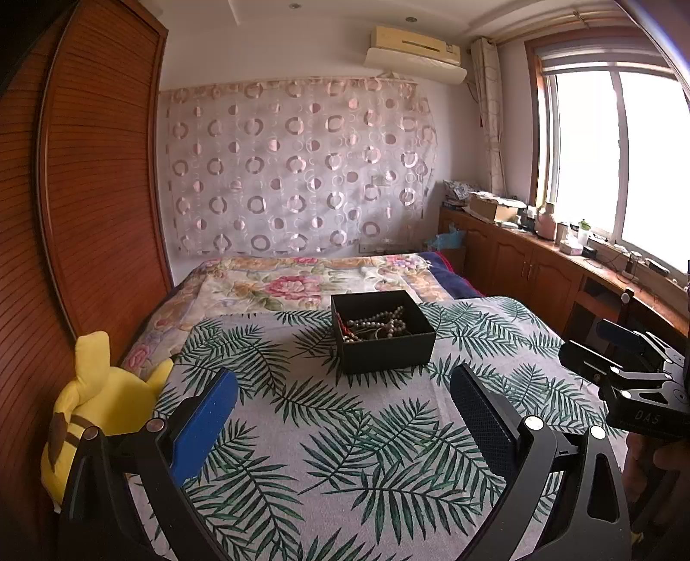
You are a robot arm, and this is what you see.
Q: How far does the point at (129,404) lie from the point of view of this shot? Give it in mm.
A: 391 mm
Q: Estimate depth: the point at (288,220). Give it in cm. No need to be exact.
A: 208 cm
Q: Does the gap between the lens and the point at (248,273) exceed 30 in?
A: yes
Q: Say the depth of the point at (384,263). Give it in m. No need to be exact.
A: 1.52 m
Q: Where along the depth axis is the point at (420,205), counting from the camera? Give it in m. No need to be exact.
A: 2.19 m
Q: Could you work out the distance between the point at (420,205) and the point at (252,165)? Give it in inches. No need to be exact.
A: 57 in
